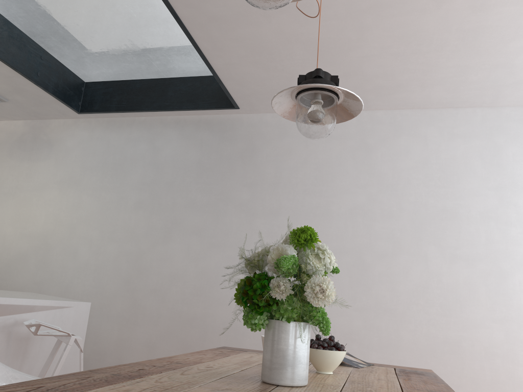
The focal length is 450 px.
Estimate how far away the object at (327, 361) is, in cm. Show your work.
Endpoints: (309, 355), (345, 355)
Physical size ≈ 12.3 cm
Apparent size = 345 - 309 = 36 px
Depth = focal length · physical size / apparent size = 450 · 12.3 / 36 = 153.8 cm
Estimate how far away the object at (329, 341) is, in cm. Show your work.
Endpoints: (310, 343), (344, 345)
Physical size ≈ 11.9 cm
Apparent size = √((344 - 310)² + (345 - 343)²) = 34 px
Depth = focal length · physical size / apparent size = 450 · 11.9 / 34 = 157.5 cm
